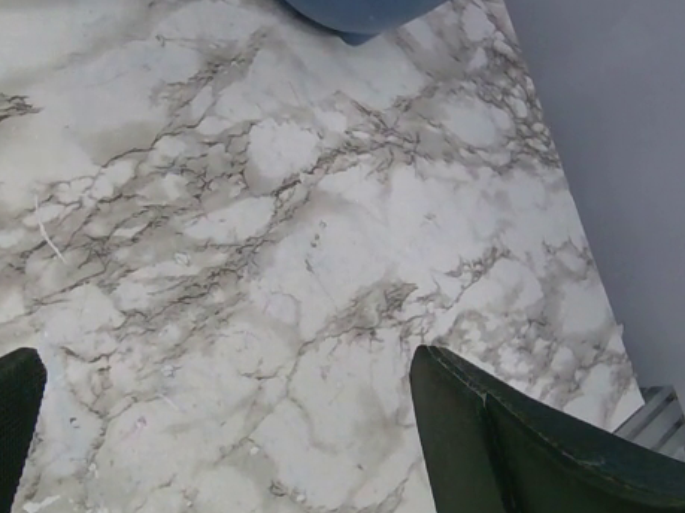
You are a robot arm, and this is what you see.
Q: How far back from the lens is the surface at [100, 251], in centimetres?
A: about 35 cm
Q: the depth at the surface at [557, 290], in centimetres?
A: about 67 cm
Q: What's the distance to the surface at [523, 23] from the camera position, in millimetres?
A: about 759 mm
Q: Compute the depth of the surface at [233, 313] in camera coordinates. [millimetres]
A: about 399 mm
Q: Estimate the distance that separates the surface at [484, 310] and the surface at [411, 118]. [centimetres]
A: about 18 cm
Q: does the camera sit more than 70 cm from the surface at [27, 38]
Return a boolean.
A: false
